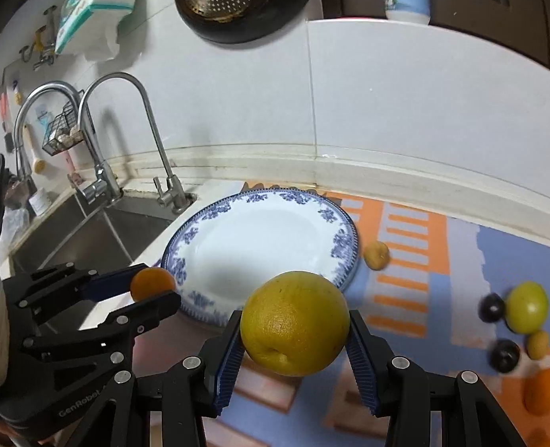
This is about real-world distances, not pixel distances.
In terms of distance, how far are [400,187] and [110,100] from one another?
0.669m

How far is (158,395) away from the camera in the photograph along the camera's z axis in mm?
58

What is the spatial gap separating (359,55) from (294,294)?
11.51 inches

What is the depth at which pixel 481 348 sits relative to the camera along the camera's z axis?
13.0 cm

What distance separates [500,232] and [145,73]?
2.173ft

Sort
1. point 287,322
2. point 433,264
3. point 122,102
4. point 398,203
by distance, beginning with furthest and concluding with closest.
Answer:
point 122,102
point 398,203
point 433,264
point 287,322

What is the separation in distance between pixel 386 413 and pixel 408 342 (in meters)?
0.130

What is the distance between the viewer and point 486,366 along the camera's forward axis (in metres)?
0.116

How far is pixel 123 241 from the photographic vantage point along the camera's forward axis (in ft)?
1.205

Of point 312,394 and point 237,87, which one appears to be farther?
point 237,87

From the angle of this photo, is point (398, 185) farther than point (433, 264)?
Yes

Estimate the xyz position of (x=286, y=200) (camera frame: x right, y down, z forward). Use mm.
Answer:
(16, -31, 329)

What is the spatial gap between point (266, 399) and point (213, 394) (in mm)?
108

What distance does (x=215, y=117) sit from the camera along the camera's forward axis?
0.386 metres

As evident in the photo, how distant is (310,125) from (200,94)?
0.661 feet

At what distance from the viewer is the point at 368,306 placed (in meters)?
0.192

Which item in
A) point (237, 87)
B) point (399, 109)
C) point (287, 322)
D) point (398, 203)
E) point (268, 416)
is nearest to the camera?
point (287, 322)

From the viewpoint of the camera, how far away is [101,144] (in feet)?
1.941

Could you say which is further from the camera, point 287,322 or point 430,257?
point 430,257

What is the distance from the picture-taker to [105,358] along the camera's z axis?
3.07 inches

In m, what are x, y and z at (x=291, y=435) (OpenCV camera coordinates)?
(0.008, 0.140, 0.117)

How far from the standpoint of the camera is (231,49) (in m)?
0.297

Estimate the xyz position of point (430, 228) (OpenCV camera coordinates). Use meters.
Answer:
(0.187, 0.002, 0.255)
